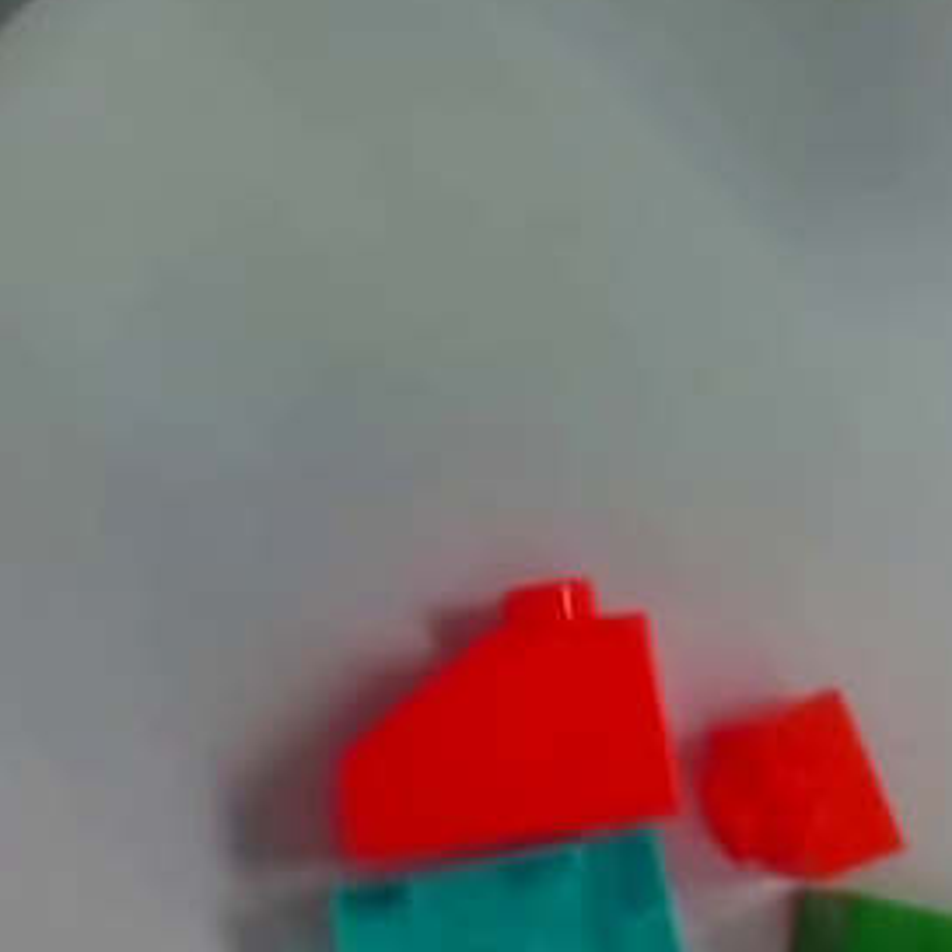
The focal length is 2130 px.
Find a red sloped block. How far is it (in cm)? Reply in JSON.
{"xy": [533, 740], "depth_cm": 20.1}
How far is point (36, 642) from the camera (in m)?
0.210
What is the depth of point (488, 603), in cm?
21.6
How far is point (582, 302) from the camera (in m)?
0.224
